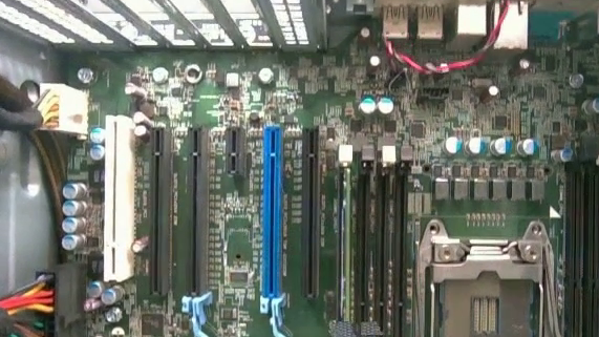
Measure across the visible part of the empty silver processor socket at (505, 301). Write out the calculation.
True size ≈ 7.4 cm
Edge pixels: (420, 301), (555, 302)
Size in pixels = sqrt((555 - 420)^2 + (302 - 301)^2) = 135 px
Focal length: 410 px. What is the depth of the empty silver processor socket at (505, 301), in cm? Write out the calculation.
Distance = focal length * true size / size in pixels = 410 * 7.4 / 135 = 22.5 cm
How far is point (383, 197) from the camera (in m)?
0.225
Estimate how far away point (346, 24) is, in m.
0.226
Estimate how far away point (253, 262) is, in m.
0.228
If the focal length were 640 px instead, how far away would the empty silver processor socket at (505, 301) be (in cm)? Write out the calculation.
Distance = focal length * true size / size in pixels = 640 * 7.4 / 135 = 35.1 cm
